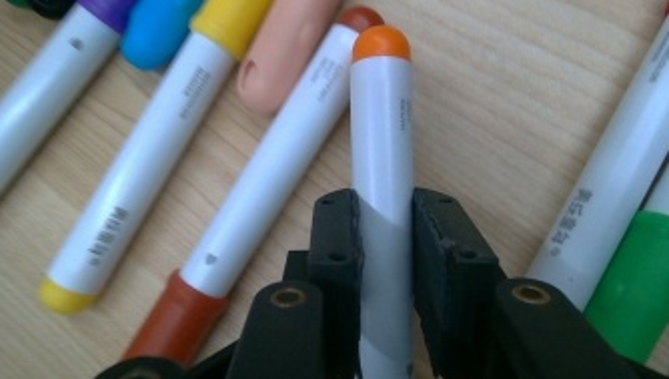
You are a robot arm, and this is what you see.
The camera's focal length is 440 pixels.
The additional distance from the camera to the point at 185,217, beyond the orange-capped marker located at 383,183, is 0.046 m.
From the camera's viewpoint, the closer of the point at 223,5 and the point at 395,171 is the point at 395,171.
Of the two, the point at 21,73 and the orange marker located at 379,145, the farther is the point at 21,73.
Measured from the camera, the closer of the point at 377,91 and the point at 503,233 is the point at 377,91.
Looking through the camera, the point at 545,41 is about 0.122 m away.
